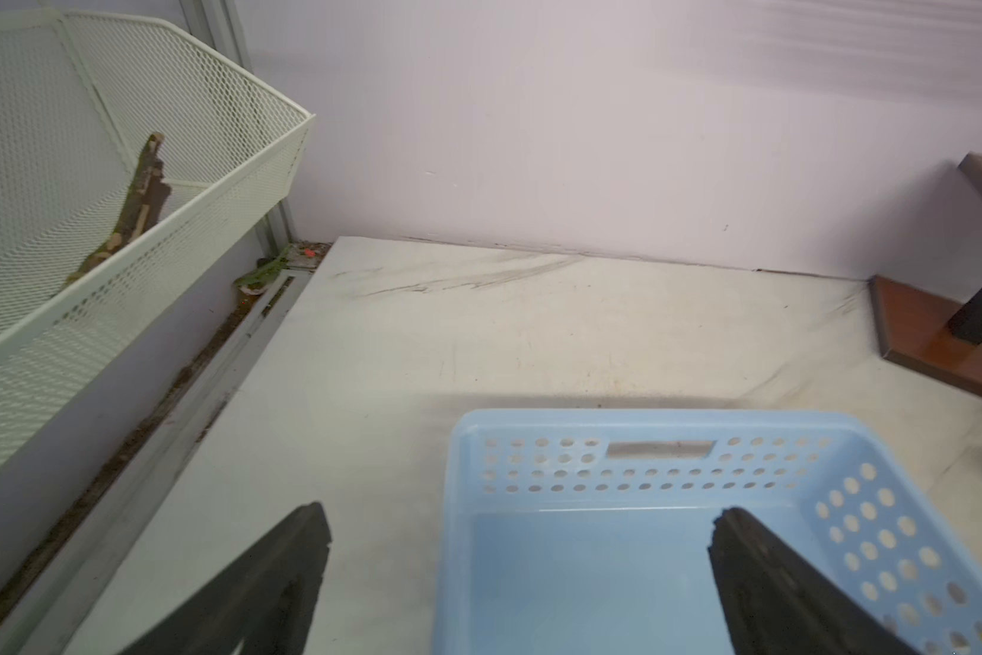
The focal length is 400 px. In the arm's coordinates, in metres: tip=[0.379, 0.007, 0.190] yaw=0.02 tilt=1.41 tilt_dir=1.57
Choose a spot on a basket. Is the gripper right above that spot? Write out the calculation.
Basket: pixel (583, 497)
Spot straight below the gripper: below the picture
Offset right in the picture ≈ 0.056 m
Offset up in the picture ≈ 0.101 m
Picture right, in the arm's axes = (cos(yaw), sin(yaw)) = (cos(0.02), sin(0.02)) = (1.000, 0.020)
Picture up, in the arm's axes = (-sin(yaw), cos(yaw)) = (-0.020, 1.000)
Move = offset right × picture right + offset up × picture up = 0.056 × (1.000, 0.020) + 0.101 × (-0.020, 1.000) = (0.054, 0.102) m
Goal = tip + move = (0.379, 0.007) + (0.054, 0.102) = (0.433, 0.109) m
Distance to move = √(0.054² + 0.102²) = 0.115 m
Lined up (within 0.02 m)? 0.115 ≥ 0.02, so no
